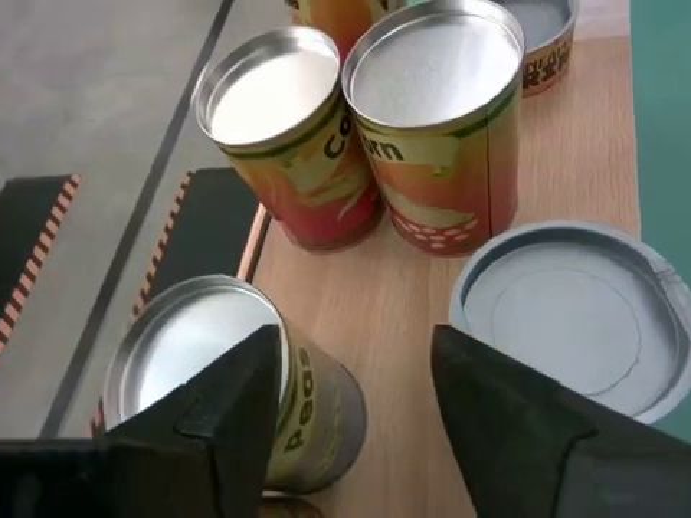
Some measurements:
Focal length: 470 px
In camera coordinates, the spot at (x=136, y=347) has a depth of 6.4 inches.
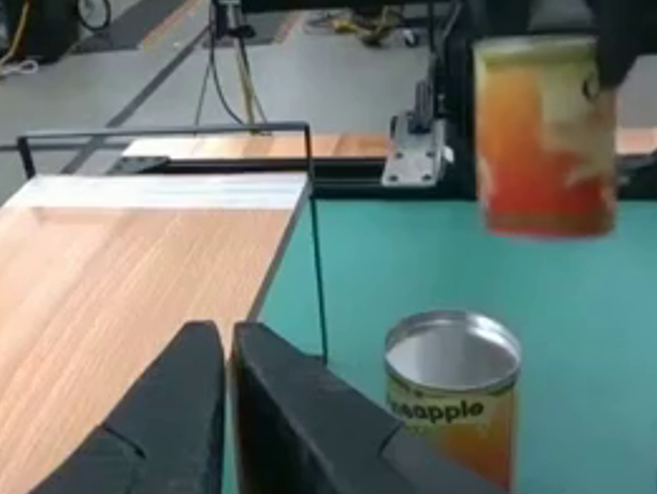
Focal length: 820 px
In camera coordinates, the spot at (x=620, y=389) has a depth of 21.8 inches.
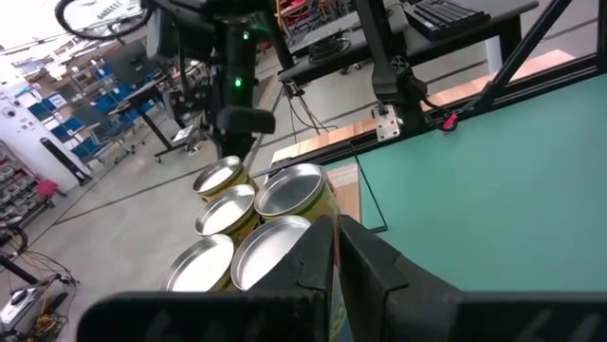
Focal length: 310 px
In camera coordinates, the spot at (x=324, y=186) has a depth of 10.4 inches.
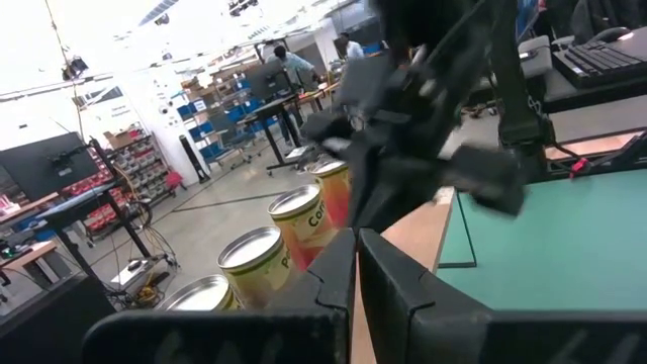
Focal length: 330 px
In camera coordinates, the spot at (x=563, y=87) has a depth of 37.4 inches.
